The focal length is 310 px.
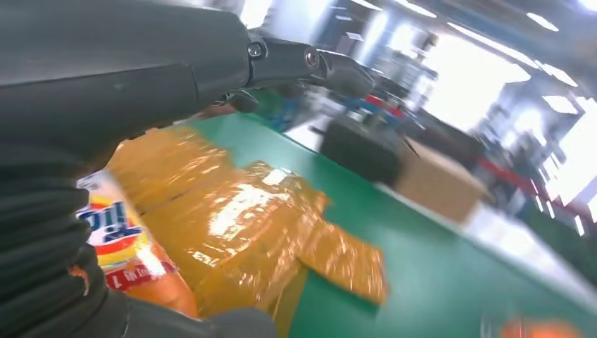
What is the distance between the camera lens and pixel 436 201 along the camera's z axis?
0.809 meters

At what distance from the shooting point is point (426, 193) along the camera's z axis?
806 mm
